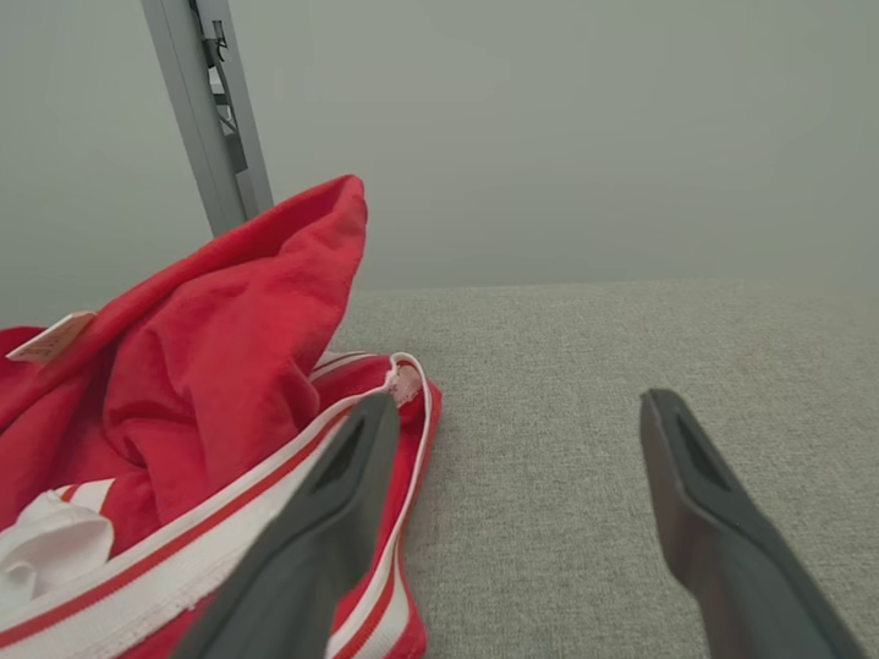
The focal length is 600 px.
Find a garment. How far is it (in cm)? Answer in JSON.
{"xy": [192, 393], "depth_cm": 20.0}
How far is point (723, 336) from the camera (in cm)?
33.6
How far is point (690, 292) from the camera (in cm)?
38.9
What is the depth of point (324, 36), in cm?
54.7
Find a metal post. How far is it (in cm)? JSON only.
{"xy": [187, 39], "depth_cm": 54.4}
